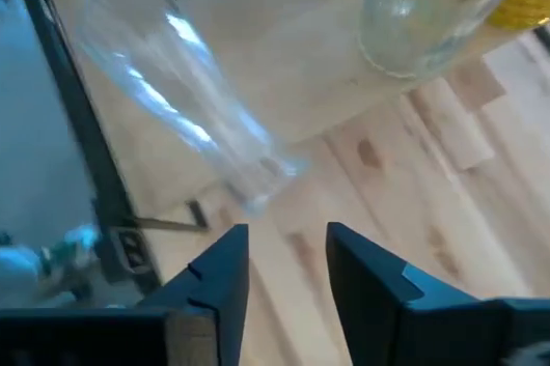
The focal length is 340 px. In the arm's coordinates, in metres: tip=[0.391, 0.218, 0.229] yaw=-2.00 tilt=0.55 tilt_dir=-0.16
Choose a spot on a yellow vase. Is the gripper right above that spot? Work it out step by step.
Yellow vase: at (527, 8)
Going straight down, the gripper lands at: (305, 237)
Offset right in the picture ≈ 0.132 m
Offset up in the picture ≈ 0.128 m
Picture right, in the arm's axes = (cos(yaw), sin(yaw)) = (cos(-2.00), sin(-2.00)) = (-0.416, -0.909)
Picture up, in the arm's axes = (-sin(yaw), cos(yaw)) = (0.909, -0.416)
Move = offset right × picture right + offset up × picture up = 0.132 × (-0.416, -0.909) + 0.128 × (0.909, -0.416) = (0.061, -0.173) m
Goal = tip + move = (0.391, 0.218) + (0.061, -0.173) = (0.452, 0.045) m
Distance to move = √(0.061² + (-0.173)²) = 0.183 m
Lined up (within 0.02 m)? 0.183 ≥ 0.02, so no
